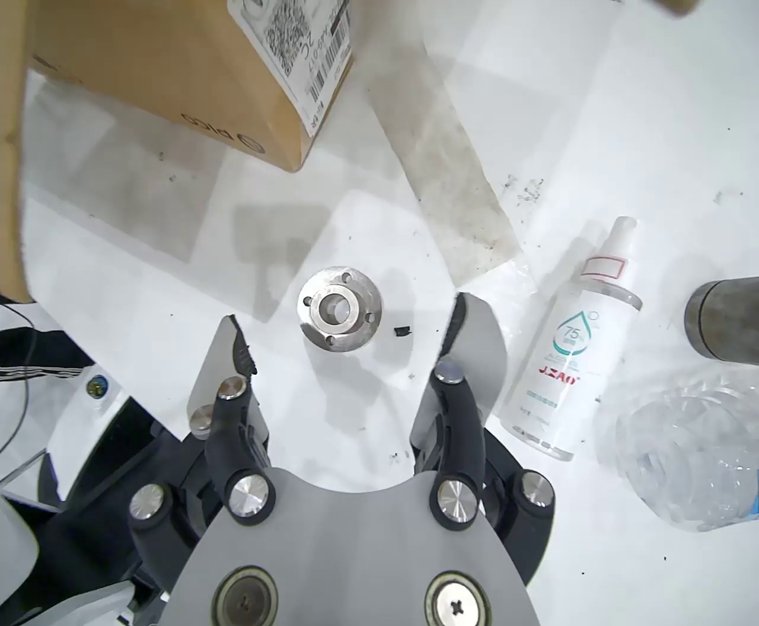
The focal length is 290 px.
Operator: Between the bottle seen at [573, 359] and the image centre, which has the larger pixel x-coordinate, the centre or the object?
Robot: the object
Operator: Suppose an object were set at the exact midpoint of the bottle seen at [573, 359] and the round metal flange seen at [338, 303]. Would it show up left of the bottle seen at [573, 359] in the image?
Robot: yes
